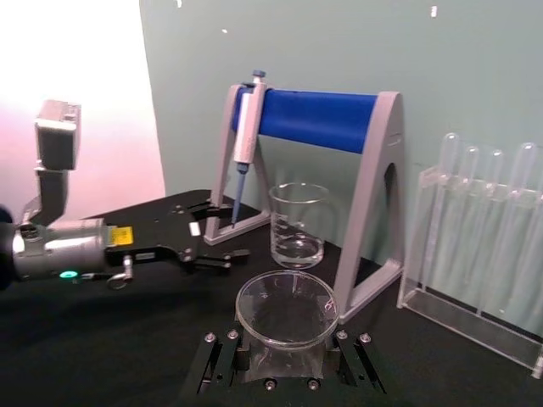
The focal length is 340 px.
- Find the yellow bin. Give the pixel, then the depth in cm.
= Not in this picture
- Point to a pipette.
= (244, 145)
